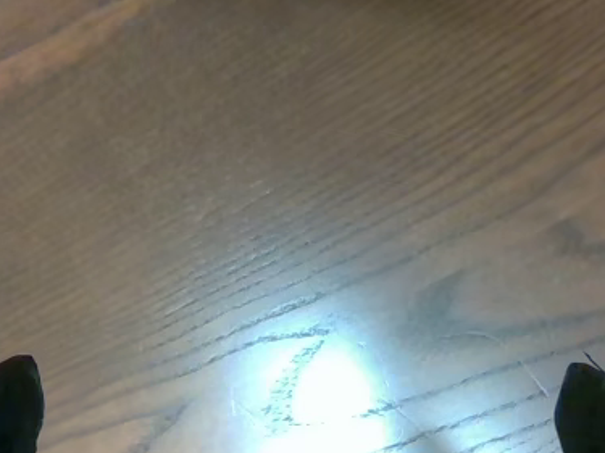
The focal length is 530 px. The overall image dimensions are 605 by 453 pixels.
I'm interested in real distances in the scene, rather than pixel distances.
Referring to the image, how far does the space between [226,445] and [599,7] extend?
286 millimetres

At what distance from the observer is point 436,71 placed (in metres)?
0.244

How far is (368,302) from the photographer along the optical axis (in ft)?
0.875

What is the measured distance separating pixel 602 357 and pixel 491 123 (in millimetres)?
130

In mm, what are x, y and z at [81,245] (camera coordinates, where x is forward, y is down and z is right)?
(274, 10, -116)

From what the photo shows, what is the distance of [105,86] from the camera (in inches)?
10.15

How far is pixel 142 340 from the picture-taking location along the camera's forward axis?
281mm

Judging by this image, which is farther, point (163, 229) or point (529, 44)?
point (163, 229)

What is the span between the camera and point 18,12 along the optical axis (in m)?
0.255

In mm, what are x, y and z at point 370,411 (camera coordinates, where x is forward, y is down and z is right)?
(277, 97, 35)

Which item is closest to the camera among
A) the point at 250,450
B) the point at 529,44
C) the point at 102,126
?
the point at 529,44

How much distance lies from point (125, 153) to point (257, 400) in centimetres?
14.6

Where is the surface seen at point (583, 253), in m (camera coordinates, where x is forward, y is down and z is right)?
(0.254, 0.013, 0.136)

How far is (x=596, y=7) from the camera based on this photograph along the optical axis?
23.3cm

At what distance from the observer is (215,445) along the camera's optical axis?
0.946 feet

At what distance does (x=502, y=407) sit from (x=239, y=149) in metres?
0.188

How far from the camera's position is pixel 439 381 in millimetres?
271

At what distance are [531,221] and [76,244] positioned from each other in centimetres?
23.0

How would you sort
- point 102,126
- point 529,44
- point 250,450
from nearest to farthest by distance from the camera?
1. point 529,44
2. point 102,126
3. point 250,450

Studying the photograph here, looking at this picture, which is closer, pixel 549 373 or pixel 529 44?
pixel 529 44

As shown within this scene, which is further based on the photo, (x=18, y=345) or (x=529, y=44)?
(x=18, y=345)

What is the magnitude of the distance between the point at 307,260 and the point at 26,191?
0.151 m

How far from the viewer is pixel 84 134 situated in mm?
263
